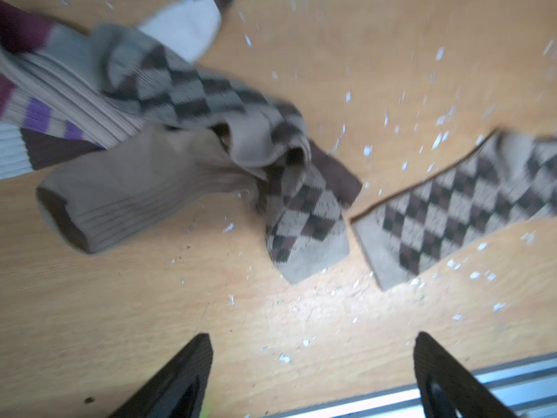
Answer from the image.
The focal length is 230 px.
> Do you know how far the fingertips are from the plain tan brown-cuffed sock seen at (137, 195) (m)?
0.208 meters, roughly.
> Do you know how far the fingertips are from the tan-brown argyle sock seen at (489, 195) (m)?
0.258 meters, roughly.
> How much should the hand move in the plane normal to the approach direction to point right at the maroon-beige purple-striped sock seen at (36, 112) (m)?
You'd move 0.200 meters left and 0.070 meters up.
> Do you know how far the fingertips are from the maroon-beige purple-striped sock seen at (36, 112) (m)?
0.246 meters, roughly.
